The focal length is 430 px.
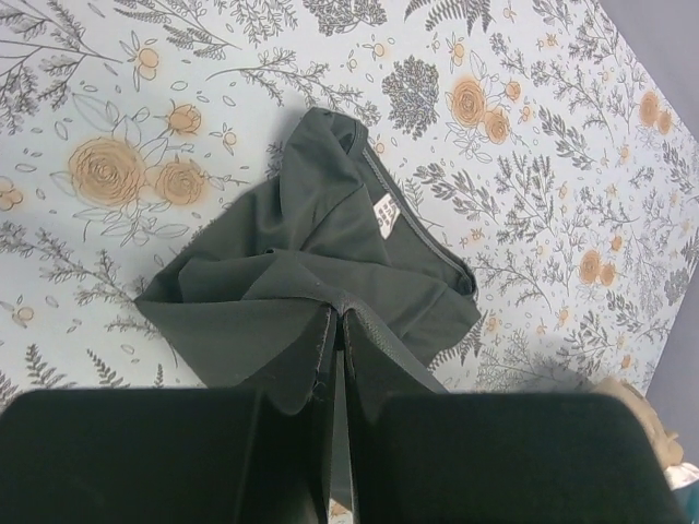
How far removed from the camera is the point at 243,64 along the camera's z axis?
27.5cm

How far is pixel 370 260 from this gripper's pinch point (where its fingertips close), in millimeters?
193

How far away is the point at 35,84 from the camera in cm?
22.6

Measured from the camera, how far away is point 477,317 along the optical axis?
1.257ft

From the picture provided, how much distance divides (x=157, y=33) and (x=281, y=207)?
0.127 meters

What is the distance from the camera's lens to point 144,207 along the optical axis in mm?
261

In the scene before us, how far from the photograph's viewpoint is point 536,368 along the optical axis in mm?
476

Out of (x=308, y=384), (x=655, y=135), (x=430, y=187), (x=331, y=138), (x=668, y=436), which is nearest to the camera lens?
(x=308, y=384)

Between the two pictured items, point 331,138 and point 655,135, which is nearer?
point 331,138

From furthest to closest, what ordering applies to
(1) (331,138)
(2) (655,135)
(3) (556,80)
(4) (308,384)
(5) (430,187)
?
(2) (655,135)
(3) (556,80)
(5) (430,187)
(1) (331,138)
(4) (308,384)

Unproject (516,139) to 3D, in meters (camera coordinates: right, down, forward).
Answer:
(0.166, -0.120, 0.404)

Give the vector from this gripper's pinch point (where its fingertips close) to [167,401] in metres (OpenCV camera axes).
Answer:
(-0.012, -0.007, -0.116)

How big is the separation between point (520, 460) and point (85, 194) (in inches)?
10.76

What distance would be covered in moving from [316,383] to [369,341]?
30 millimetres

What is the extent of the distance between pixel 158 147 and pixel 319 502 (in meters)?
0.242

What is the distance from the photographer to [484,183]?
0.393 metres

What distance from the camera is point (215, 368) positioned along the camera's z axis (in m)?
0.262

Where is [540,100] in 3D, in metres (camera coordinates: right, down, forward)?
(0.193, -0.160, 0.412)

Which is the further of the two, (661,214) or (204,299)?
(661,214)

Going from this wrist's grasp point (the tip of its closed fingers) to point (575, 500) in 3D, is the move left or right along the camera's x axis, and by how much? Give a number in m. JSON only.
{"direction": "right", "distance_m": 0.017}

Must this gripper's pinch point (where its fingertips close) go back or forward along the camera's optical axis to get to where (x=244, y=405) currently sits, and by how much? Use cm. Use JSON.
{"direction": "back", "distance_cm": 11.6}

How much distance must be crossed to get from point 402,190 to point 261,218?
123 millimetres

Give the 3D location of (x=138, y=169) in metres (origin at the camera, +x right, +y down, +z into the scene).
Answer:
(-0.122, -0.058, 0.256)

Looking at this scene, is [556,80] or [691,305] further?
[691,305]

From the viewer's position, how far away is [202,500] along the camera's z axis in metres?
0.029

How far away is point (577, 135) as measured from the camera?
44.7cm

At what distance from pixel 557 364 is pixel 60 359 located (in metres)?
0.486
